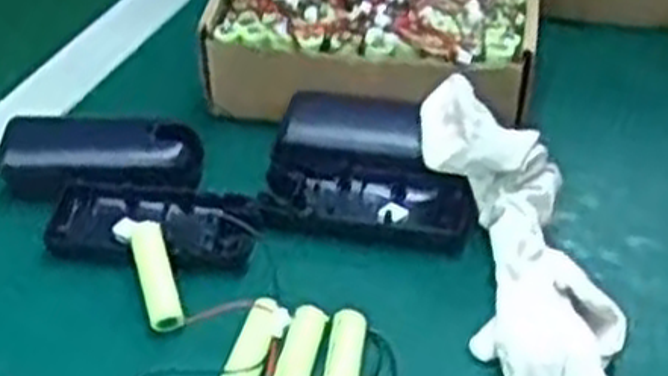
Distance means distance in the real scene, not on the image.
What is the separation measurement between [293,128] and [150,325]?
0.449 ft

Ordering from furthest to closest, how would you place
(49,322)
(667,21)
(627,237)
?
(667,21)
(627,237)
(49,322)

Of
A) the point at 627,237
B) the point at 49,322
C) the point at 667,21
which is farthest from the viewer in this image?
the point at 667,21

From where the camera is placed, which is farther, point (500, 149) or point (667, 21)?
point (667, 21)

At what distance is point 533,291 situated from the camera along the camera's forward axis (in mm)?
485

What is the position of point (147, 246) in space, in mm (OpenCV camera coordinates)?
(-83, 26, 504)

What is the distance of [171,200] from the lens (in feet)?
1.785

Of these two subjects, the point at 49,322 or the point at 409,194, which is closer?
the point at 49,322

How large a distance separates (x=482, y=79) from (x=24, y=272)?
9.16 inches

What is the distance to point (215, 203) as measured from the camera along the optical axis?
1.783 feet

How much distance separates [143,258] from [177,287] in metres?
0.020

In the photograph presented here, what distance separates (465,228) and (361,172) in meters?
0.062

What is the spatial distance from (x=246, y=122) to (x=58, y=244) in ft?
0.438

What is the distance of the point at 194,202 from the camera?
0.545 meters

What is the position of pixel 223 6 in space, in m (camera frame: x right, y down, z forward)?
(-0.060, -0.098, 0.618)

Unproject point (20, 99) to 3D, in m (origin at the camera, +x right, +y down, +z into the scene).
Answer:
(-0.170, -0.048, 0.608)

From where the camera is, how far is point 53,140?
0.565 m

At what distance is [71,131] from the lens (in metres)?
0.569

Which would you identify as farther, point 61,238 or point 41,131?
point 41,131

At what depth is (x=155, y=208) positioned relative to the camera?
1.785 feet

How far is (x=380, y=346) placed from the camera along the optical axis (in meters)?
0.475

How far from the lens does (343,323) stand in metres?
0.470

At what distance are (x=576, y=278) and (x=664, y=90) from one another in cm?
32.7
